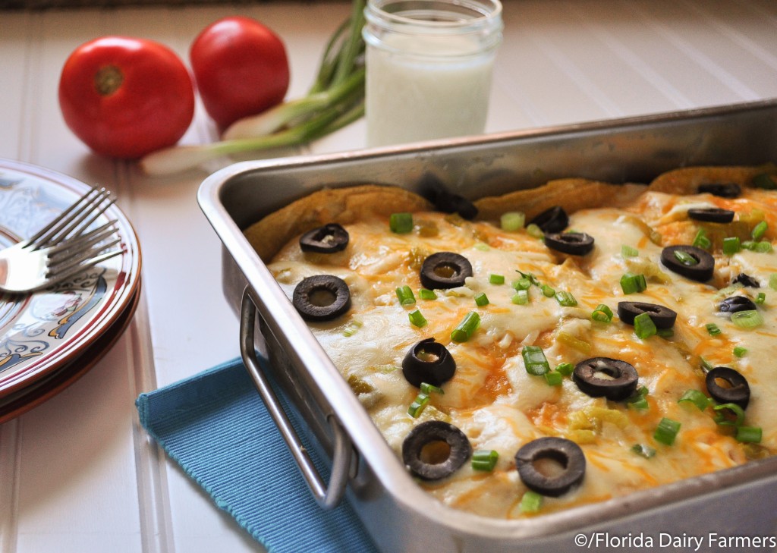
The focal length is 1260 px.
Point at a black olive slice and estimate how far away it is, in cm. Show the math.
Pixel: (556, 454)
Opposite edges: (515, 463), (584, 466)
Apparent span = √((584 − 515)² + (466 − 463)²) = 69 px
Real span ≈ 2.2 cm
Distance from the camera = focal length × real span / apparent span = 1260 × 2.2 / 69 = 40.2 cm
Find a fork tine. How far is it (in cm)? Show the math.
Pixel: (73, 218)
Opposite edges: (34, 247), (109, 193)
Apparent span = √((109 − 34)² + (247 − 193)²) = 92 px
Real span ≈ 3.7 cm
Distance from the camera = focal length × real span / apparent span = 1260 × 3.7 / 92 = 50.7 cm
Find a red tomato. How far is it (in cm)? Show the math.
Pixel: (126, 95)
Opposite edges: (59, 82), (193, 111)
Apparent span = √((193 − 59)² + (111 − 82)²) = 137 px
Real span ≈ 6.4 cm
Distance from the camera = focal length × real span / apparent span = 1260 × 6.4 / 137 = 58.9 cm
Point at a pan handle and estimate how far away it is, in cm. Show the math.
Pixel: (285, 424)
Opposite edges: (243, 292), (340, 500)
Apparent span = √((340 − 243)² + (500 − 292)²) = 230 px
Real span ≈ 7.5 cm
Distance from the camera = focal length × real span / apparent span = 1260 × 7.5 / 230 = 41.1 cm
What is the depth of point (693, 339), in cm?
45.8
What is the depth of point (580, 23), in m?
0.788
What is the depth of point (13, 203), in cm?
52.7
